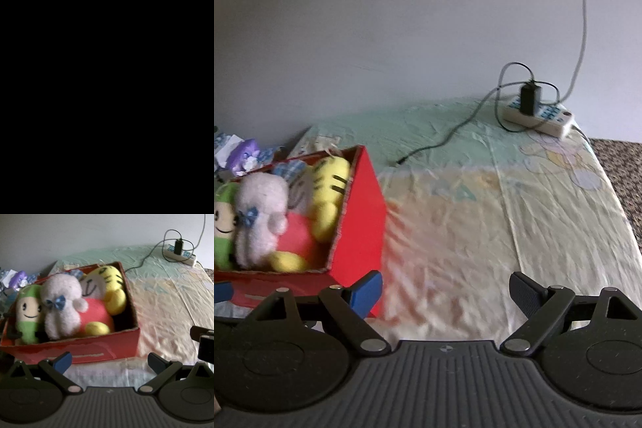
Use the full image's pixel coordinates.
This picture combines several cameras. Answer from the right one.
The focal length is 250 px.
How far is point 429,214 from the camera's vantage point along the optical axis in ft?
1.234

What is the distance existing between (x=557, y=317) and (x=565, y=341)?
1.4 centimetres

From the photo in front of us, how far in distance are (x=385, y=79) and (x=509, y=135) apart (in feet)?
1.175

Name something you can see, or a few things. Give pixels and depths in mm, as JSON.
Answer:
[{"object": "white power strip", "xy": [539, 115], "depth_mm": 460}, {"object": "wrinkled pale tablecloth", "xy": [513, 214], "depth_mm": 349}, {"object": "red cardboard box", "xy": [363, 211], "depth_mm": 287}]

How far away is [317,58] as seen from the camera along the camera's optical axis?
0.522 m

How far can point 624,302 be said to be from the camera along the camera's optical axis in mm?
63

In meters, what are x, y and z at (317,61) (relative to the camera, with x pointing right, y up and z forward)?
(-0.313, 0.414, 0.528)

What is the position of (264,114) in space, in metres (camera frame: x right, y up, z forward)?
(-0.567, 0.335, 0.650)

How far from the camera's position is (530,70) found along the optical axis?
0.501 m

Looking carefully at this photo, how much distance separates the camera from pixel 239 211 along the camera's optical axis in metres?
0.227

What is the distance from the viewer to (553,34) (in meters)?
0.420

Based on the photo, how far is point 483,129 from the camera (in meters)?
0.505

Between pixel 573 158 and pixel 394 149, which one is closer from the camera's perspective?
pixel 573 158

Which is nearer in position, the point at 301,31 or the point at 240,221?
the point at 240,221

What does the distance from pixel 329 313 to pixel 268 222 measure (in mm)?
218

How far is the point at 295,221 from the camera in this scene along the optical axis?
243 mm

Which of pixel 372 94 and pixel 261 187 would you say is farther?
pixel 372 94

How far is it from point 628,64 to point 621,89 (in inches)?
3.44
